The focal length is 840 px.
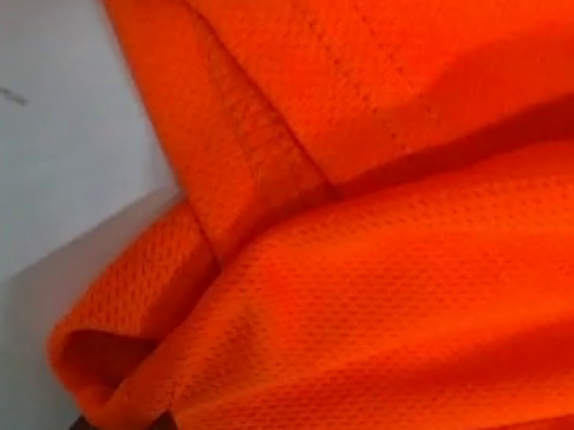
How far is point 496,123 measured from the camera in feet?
0.496

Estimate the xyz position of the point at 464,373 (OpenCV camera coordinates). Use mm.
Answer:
(33, 30, 158)

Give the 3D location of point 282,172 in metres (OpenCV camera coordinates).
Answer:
(-0.001, -0.007, 0.139)

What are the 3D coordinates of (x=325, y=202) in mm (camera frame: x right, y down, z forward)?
(6, -2, 143)

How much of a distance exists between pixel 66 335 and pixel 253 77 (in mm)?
51

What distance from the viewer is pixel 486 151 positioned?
15.1 cm

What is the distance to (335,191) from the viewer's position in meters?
0.143

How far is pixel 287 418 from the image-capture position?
14.7 cm

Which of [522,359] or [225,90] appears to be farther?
[522,359]

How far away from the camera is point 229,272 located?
137 mm

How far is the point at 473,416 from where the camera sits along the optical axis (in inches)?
6.24

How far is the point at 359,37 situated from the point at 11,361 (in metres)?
0.077

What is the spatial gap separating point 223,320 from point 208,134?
1.18 inches

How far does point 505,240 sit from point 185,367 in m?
0.059

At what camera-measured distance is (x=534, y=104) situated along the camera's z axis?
0.154 meters

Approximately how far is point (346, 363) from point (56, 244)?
0.177 feet

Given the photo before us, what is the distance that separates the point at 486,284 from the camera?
0.152m

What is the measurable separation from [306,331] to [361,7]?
0.052m

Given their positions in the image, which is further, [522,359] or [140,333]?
[522,359]

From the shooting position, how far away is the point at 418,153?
14.6 cm
